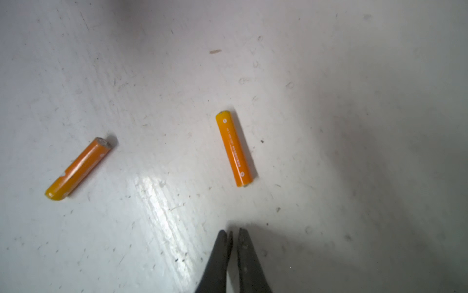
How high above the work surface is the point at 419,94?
roughly 0 millimetres
